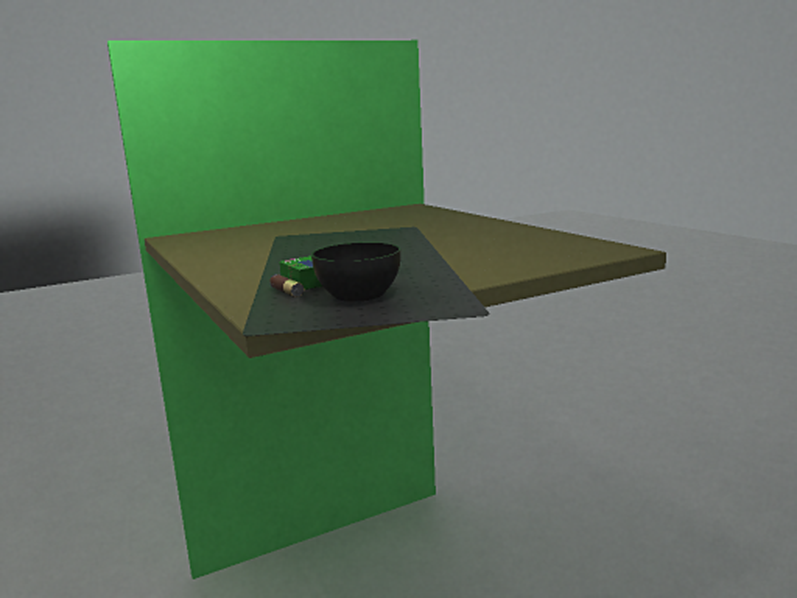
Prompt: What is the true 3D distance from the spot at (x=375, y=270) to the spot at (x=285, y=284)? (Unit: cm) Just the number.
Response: 15.0

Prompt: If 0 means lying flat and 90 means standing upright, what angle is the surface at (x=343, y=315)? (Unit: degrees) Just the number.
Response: 0

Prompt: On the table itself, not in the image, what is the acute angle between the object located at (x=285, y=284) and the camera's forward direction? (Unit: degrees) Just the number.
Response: 34

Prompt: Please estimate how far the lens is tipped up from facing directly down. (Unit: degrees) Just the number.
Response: 74

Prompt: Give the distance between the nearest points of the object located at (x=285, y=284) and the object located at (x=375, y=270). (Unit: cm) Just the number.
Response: 2.7

